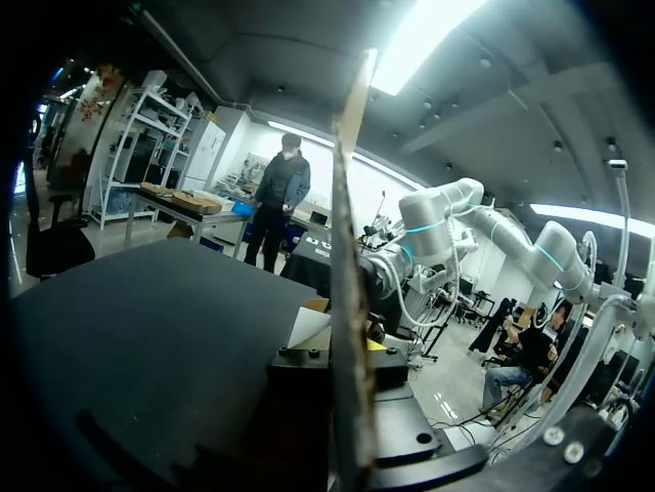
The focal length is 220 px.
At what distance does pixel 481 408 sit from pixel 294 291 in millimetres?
2135

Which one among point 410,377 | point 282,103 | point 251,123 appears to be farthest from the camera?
point 251,123

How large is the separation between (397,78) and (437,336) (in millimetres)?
2615

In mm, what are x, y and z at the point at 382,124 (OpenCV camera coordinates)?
(927, -2644, 3783)

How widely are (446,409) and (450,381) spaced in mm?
529

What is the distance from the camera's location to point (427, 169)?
4.33m

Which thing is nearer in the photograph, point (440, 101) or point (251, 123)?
point (440, 101)

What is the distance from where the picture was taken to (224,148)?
11.409 feet

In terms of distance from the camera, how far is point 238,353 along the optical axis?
29.6 centimetres

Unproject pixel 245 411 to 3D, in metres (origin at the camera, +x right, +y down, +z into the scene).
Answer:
(-0.114, 0.195, 0.196)

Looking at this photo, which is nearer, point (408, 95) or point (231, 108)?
point (408, 95)

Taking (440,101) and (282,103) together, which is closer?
(440,101)

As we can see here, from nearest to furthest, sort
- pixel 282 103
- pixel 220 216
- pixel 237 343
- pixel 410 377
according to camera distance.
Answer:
pixel 237 343
pixel 220 216
pixel 410 377
pixel 282 103

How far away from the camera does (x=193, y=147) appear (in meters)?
2.67

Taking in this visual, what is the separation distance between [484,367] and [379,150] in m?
4.41

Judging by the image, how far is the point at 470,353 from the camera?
2579 mm

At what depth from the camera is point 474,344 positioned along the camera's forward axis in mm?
2377

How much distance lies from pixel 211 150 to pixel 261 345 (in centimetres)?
416.8

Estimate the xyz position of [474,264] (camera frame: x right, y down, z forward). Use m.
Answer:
(3.442, 0.285, 4.617)

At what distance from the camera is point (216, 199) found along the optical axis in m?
1.51

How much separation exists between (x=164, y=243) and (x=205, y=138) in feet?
11.25

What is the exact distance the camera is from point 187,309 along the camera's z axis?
0.33 meters

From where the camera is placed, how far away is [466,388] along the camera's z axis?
5.305 ft
